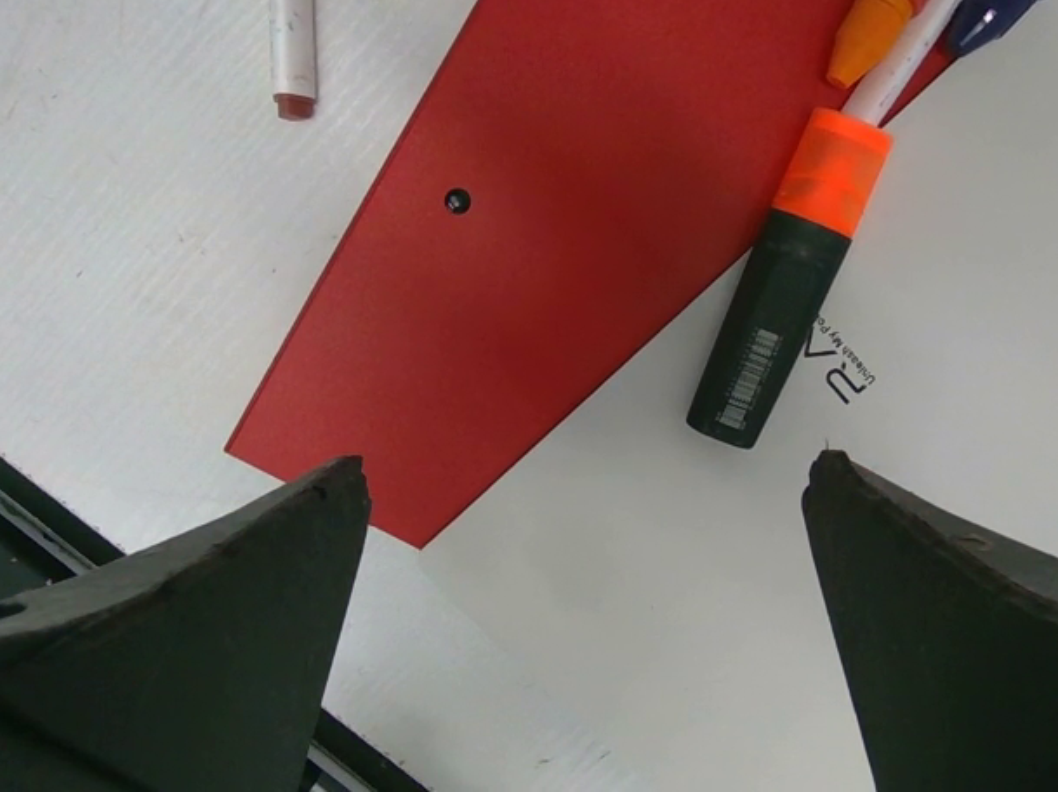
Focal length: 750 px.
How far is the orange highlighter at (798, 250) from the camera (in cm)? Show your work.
Actual size ~ 10.4 cm
Edges: (717, 437), (856, 119)
Size in the image = sqrt((856 - 717)**2 + (437 - 119)**2) = 347 px
Depth = focal length * actual size / size in the image = 750 * 10.4 / 347 = 22.5 cm
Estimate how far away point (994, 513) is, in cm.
25.7
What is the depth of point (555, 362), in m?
0.247
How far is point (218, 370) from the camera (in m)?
0.261
